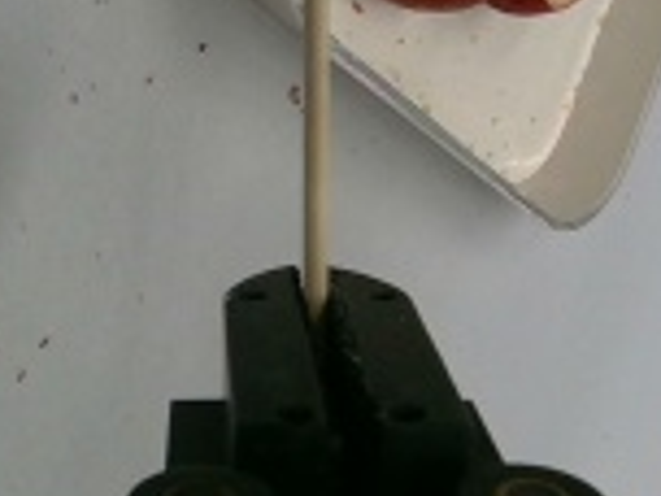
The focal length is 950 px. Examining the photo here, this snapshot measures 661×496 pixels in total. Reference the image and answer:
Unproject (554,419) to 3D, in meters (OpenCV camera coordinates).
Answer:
(0.069, 0.054, 0.302)

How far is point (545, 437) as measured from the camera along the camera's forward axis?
299 millimetres

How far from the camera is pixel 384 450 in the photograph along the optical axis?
3.03 inches

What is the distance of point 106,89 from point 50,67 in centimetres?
1.1

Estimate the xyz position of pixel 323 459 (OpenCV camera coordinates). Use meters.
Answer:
(-0.001, 0.017, 0.077)

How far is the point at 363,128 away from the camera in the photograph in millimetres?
196

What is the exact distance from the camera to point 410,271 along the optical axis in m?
0.22

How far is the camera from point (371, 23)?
0.18 metres

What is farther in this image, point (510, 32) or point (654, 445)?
point (654, 445)

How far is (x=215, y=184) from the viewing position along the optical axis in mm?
167

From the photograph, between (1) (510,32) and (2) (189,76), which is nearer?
(2) (189,76)

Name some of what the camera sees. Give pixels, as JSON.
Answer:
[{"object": "skewer", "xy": [315, 45]}]

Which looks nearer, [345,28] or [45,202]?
[45,202]

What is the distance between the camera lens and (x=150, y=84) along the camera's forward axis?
151mm

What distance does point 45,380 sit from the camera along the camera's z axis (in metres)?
0.15

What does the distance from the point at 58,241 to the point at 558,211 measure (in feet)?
0.44

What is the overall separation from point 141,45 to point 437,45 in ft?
0.25
